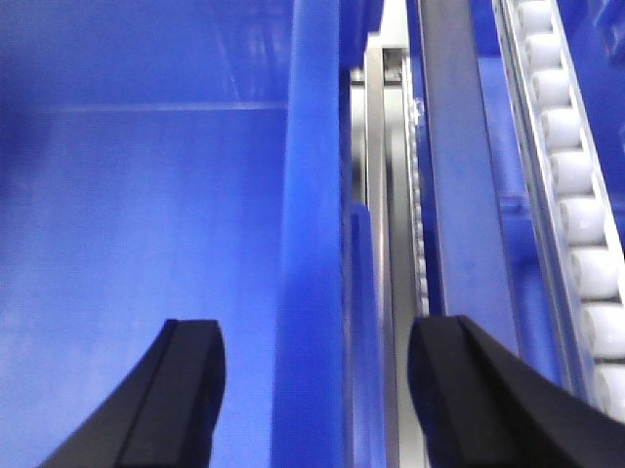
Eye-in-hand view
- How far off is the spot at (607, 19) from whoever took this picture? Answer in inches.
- approximately 14.3 inches
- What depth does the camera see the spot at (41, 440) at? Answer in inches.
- approximately 10.2 inches
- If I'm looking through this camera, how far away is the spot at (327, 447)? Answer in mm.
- approximately 133 millimetres
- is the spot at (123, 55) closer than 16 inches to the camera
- yes
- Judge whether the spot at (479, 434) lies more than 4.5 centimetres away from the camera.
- yes
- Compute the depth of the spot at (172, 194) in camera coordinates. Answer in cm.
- approximately 31.6 centimetres
